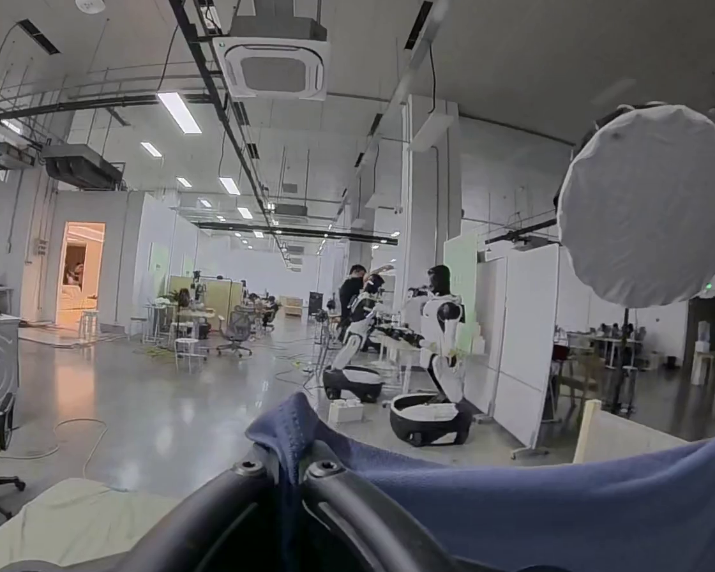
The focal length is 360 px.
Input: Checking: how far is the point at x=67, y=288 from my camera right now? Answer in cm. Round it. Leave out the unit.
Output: 584
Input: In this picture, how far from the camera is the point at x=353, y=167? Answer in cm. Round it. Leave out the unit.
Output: 877
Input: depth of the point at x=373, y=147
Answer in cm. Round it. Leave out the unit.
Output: 752
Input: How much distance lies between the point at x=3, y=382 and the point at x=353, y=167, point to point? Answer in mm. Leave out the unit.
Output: 8379
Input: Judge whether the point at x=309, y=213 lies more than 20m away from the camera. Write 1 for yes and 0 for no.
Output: 0
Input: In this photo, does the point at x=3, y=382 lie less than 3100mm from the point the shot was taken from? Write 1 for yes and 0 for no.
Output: 1
